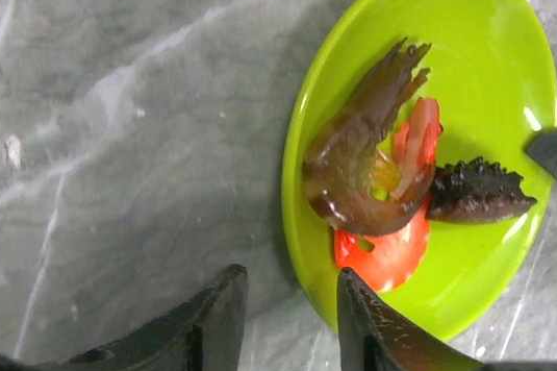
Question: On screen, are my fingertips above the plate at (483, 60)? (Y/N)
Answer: N.

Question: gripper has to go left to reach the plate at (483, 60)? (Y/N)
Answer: N.

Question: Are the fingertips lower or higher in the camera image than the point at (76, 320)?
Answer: Higher.

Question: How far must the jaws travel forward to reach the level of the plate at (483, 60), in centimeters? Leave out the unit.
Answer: 9.1

